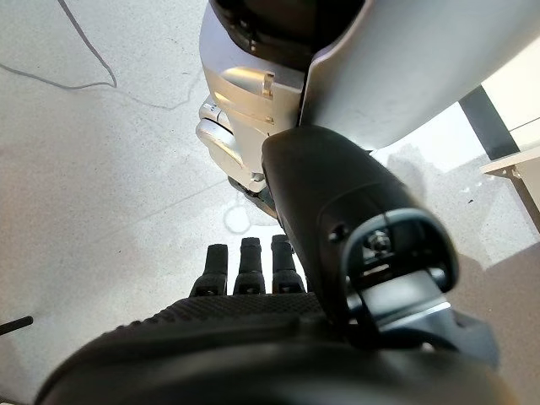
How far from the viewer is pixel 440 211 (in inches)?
28.96

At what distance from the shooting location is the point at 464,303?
716 millimetres

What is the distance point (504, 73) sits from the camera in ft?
1.927

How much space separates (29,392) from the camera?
2.038 feet

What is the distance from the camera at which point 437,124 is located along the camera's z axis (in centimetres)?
75.3

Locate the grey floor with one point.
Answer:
(93,168)

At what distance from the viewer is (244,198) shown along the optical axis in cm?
70.9
